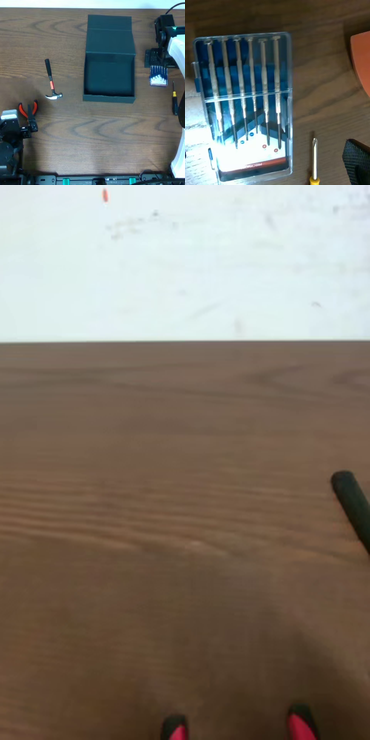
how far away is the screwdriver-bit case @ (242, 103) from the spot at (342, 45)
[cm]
Best guess: 10.2 cm.
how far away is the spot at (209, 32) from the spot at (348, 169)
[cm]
Best guess: 12.8 cm.
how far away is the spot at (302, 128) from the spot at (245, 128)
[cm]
Best guess: 5.8 cm.
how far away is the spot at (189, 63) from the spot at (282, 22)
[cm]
Best guess: 8.1 cm.
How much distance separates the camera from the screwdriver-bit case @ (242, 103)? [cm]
It's about 13.6 cm away.
